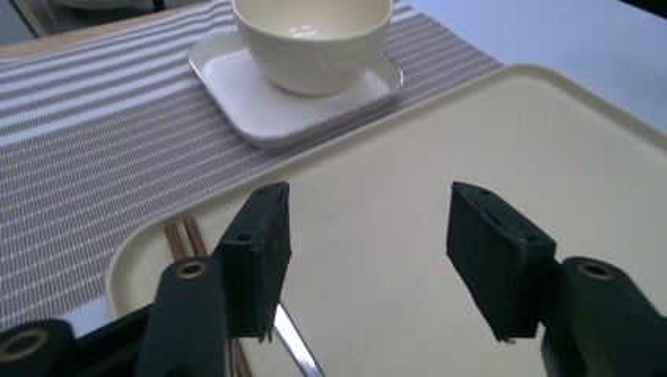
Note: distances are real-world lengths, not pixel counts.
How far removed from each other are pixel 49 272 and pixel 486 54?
396mm

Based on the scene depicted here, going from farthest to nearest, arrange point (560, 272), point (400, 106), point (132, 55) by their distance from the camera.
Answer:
point (132, 55) > point (400, 106) > point (560, 272)

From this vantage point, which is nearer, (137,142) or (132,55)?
(137,142)

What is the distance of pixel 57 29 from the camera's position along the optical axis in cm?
134.2

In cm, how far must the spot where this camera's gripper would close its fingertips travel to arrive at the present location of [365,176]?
12.2

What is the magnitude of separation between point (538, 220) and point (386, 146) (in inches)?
4.40

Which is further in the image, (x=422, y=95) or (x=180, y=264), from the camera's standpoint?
(x=422, y=95)

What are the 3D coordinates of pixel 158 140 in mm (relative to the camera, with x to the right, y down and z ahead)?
(-129, -35, 250)

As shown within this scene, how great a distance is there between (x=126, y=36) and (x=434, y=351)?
0.39 metres

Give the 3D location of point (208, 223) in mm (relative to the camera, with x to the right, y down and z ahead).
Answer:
(-75, 22, 205)

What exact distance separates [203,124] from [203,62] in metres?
0.08

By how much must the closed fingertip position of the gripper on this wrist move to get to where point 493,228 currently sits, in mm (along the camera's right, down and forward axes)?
(26, 3, -36)

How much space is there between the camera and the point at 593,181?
241mm

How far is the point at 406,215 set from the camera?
0.21 m

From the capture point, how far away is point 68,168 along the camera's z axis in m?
0.23

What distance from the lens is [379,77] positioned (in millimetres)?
303

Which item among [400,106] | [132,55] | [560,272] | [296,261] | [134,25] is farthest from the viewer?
[134,25]

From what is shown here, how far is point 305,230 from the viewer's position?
205 millimetres

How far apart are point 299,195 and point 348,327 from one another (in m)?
0.09

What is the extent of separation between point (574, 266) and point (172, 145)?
249 mm

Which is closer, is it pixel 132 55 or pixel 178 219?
pixel 178 219

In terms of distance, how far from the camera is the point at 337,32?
1.013ft

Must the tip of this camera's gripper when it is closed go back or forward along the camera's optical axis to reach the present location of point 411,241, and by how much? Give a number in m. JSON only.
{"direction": "forward", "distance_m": 0.092}

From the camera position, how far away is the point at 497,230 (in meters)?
0.08

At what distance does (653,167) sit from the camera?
0.25m

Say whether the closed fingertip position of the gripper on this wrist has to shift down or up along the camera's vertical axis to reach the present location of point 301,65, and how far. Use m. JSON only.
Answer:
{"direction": "up", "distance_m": 0.092}

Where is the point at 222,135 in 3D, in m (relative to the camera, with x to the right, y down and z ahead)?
(-0.083, -0.039, 0.256)
